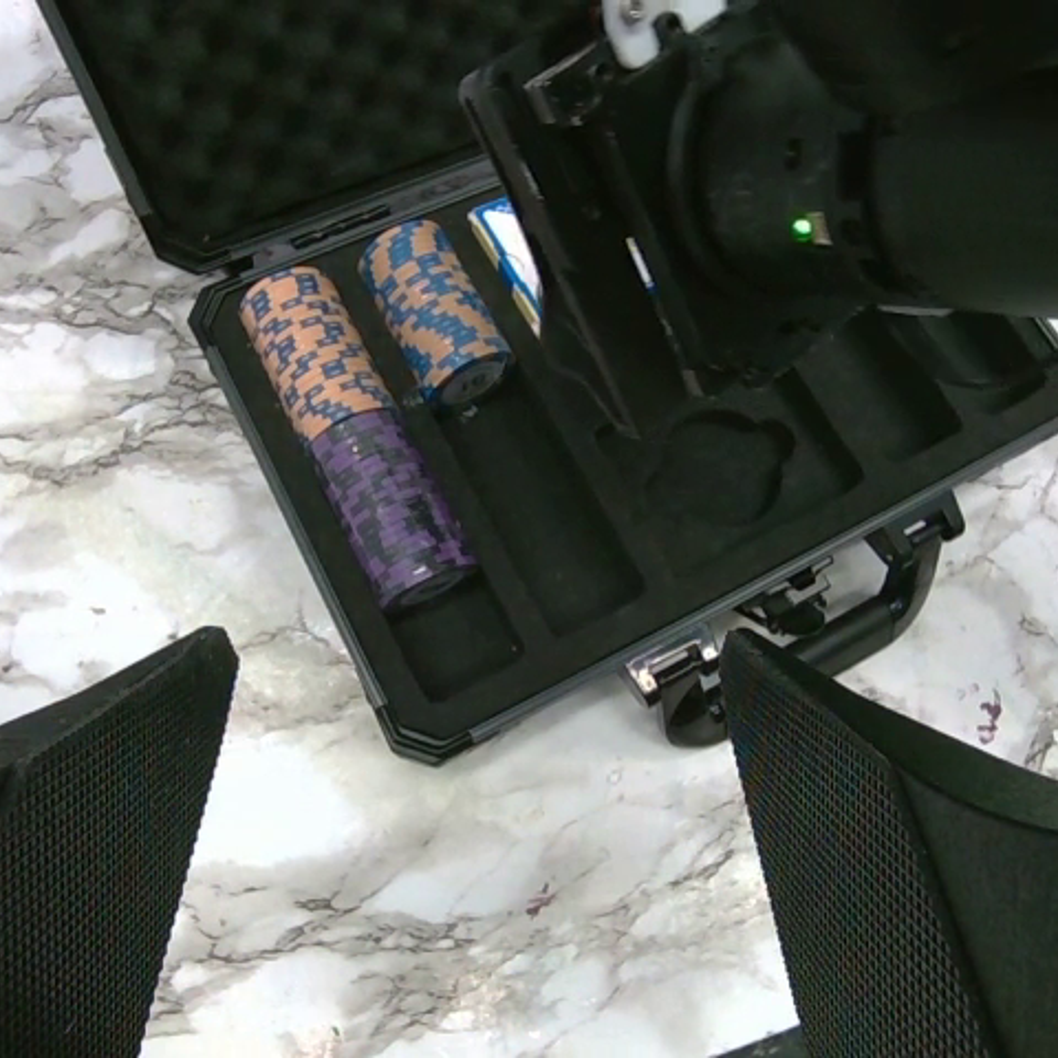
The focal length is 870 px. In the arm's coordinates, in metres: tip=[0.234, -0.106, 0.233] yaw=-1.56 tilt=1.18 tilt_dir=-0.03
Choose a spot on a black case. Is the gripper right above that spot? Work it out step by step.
Black case: pixel (274, 133)
Spot straight below the gripper: (447, 729)
Error right in the picture ≈ -0.075 m
Error up in the picture ≈ 0.234 m
Picture right, in the arm's axes = (cos(yaw), sin(yaw)) = (cos(-1.56), sin(-1.56)) = (0.011, -1.000)
Picture up, in the arm's axes = (-sin(yaw), cos(yaw)) = (1.000, 0.011)
Move = error right × picture right + error up × picture up = -0.075 × (0.011, -1.000) + 0.234 × (1.000, 0.011) = (0.233, 0.078) m
New position = tip + move = (0.234, -0.106) + (0.233, 0.078) = (0.467, -0.028) m
Distance to move = √(0.233² + 0.078²) = 0.246 m
Lined up (within 0.02 m)? 0.246 ≥ 0.02, so no
